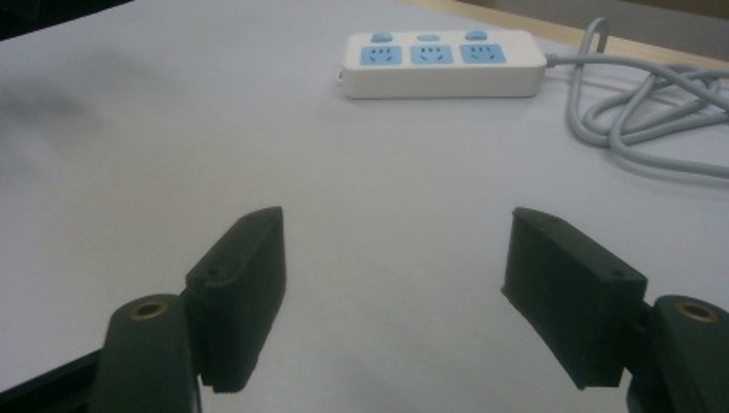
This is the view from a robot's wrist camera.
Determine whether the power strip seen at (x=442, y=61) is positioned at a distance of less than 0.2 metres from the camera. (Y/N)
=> N
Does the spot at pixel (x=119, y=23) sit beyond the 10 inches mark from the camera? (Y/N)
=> Y
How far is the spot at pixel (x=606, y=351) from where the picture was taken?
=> 70 millimetres
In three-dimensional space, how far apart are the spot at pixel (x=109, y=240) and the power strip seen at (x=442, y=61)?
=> 274 millimetres
